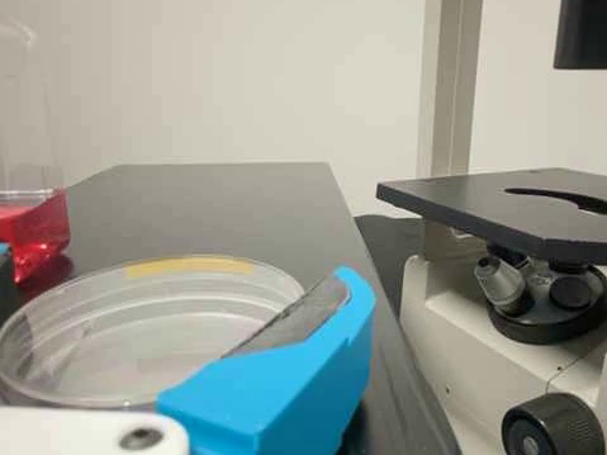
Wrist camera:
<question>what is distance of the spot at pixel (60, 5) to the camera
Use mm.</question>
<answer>900 mm</answer>
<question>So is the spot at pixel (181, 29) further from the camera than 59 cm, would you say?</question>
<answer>yep</answer>
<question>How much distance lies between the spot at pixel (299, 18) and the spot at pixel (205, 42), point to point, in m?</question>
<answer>0.154 m</answer>
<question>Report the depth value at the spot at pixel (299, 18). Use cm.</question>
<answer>88.2 cm</answer>
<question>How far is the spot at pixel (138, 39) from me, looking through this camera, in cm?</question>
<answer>90.7 cm</answer>
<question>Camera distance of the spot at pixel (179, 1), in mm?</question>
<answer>887 mm</answer>
